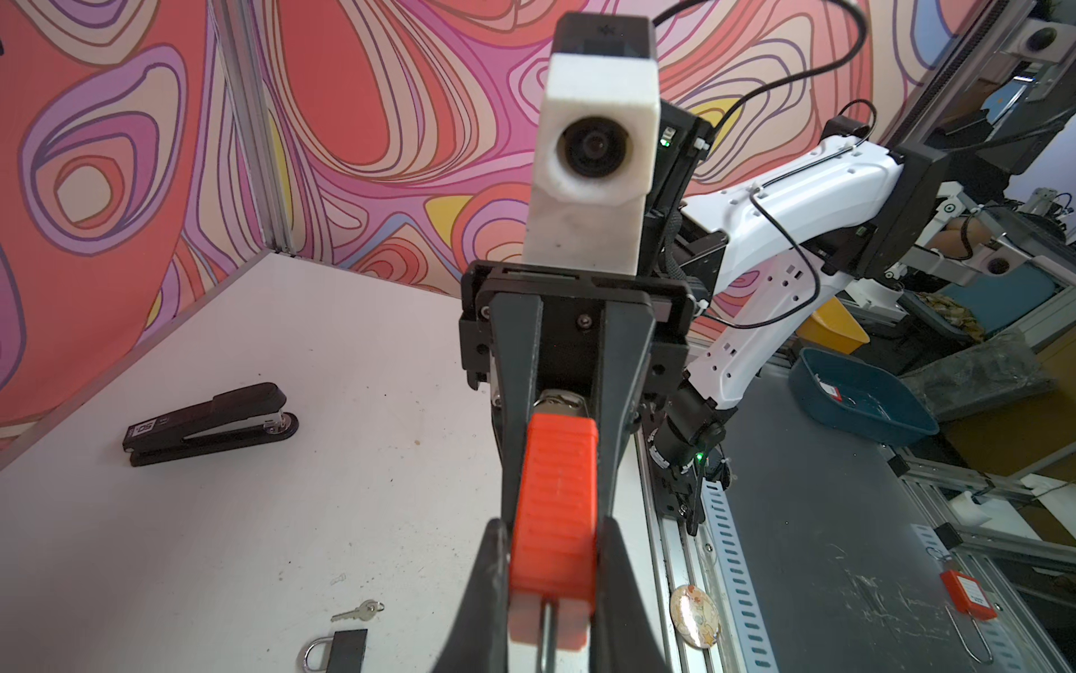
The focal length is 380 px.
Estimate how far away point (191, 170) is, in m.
0.567
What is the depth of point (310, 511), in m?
0.420
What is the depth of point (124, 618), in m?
0.327
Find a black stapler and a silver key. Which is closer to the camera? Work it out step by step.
Black stapler: pixel (241, 419), depth ≈ 43.3 cm
Silver key: pixel (364, 613), depth ≈ 36.8 cm
Comparison: 36.8 < 43.3
Closer to the camera: silver key
